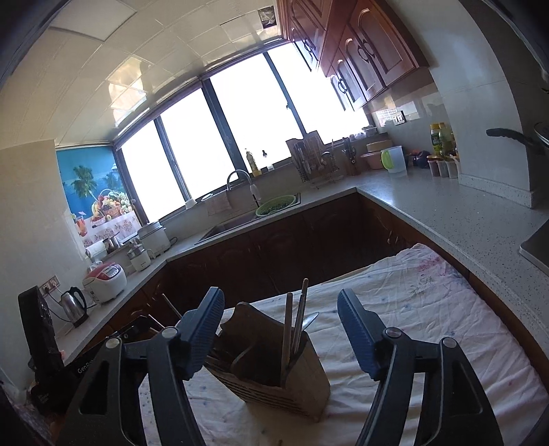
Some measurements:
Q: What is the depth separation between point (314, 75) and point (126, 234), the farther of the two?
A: Around 0.4 m.
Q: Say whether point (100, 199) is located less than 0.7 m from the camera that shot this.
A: No.
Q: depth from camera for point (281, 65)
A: Around 1.5 m.
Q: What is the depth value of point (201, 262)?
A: Around 1.4 m.
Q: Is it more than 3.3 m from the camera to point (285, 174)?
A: No.
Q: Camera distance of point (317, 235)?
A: Around 1.3 m.
